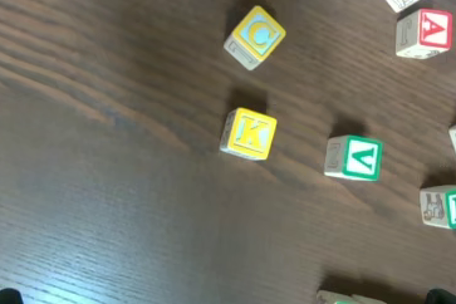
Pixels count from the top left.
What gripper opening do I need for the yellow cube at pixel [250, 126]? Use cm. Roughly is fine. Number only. 3
